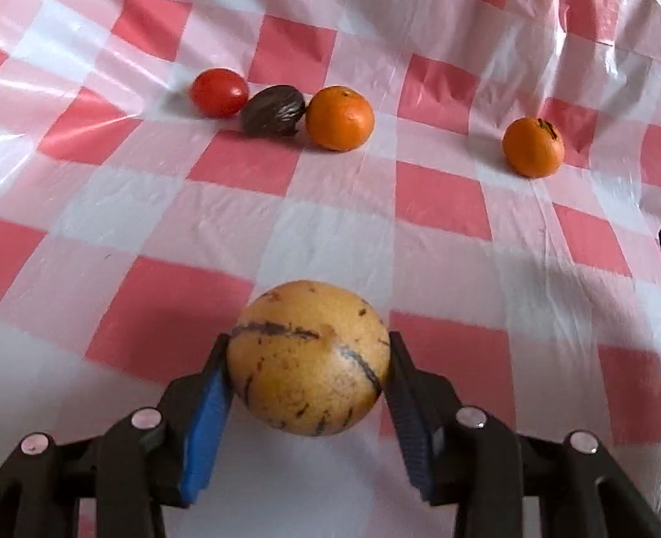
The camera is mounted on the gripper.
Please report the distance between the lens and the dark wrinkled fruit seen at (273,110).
21.3 centimetres

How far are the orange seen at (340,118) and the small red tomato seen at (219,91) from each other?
8.2 centimetres

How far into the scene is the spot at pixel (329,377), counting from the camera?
8.9 centimetres

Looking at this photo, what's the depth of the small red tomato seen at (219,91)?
22.3 centimetres

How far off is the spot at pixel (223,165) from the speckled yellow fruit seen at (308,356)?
15.2 centimetres

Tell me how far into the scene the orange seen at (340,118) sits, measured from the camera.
20.9 centimetres

